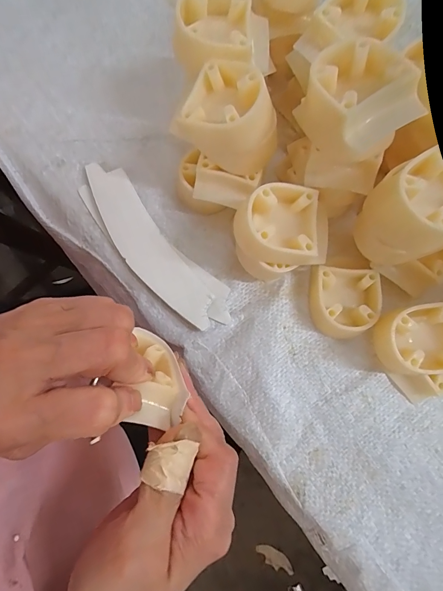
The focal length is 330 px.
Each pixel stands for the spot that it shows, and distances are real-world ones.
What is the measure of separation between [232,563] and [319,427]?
87.6 cm

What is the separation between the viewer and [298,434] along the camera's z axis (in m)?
0.236

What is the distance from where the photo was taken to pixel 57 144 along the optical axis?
27.0 cm

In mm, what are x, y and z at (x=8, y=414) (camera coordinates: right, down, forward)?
(-81, 45, 123)

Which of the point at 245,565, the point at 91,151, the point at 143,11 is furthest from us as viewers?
the point at 245,565

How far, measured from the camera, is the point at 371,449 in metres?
0.234

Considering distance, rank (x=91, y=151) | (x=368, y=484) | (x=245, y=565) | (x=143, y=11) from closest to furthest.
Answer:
1. (x=368, y=484)
2. (x=91, y=151)
3. (x=143, y=11)
4. (x=245, y=565)

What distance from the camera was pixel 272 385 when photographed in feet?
0.781

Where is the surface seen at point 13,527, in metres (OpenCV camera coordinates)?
(-0.113, 0.126, 0.178)

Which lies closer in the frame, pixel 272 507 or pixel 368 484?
pixel 368 484

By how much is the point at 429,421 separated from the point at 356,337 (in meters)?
0.079

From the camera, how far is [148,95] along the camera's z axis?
0.279 meters

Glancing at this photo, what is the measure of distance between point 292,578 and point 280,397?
909 mm

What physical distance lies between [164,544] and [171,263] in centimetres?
17.2

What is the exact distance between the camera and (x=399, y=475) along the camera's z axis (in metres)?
0.232

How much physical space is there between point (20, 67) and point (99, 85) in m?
0.073

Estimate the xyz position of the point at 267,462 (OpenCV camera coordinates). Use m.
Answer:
(0.033, 0.120, 0.235)

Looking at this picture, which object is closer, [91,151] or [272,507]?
[91,151]

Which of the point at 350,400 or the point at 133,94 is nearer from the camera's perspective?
the point at 350,400

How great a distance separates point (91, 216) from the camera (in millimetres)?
261

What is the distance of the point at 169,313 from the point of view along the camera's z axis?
25.2 cm

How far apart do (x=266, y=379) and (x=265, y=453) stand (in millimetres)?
52

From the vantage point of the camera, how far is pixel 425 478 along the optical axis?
0.232 metres
